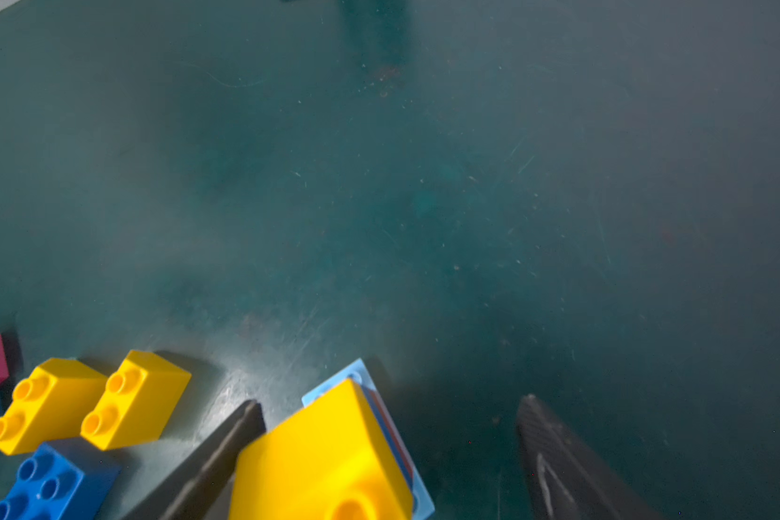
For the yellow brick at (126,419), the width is 0.033 m.
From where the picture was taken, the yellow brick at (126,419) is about 0.147 m away.
